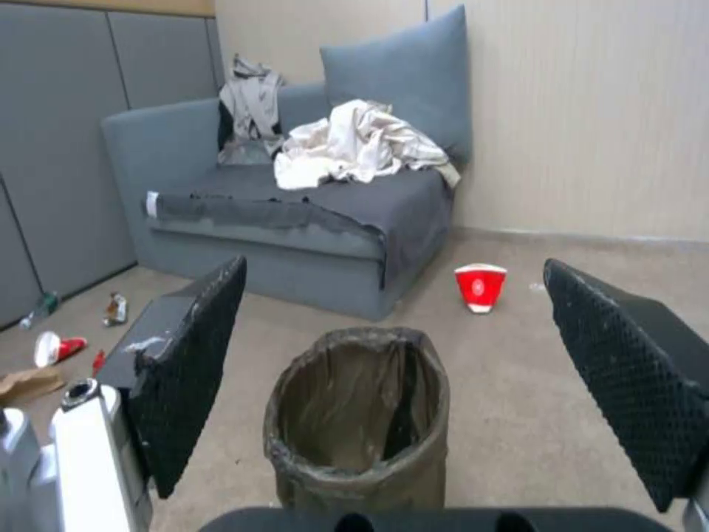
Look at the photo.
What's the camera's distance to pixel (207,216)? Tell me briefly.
Depth: 1.41 m.
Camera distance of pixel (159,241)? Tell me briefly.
Depth: 1.67 m.
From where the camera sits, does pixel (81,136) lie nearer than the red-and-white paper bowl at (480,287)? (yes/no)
No.
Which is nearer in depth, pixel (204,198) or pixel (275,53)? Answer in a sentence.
Pretty sure it's pixel (204,198).
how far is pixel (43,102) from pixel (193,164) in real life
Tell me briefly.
Approximately 0.60 m.
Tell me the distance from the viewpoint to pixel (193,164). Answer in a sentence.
It's roughly 1.84 m from the lens.
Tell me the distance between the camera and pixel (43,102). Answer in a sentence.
It's 1.47 m away.
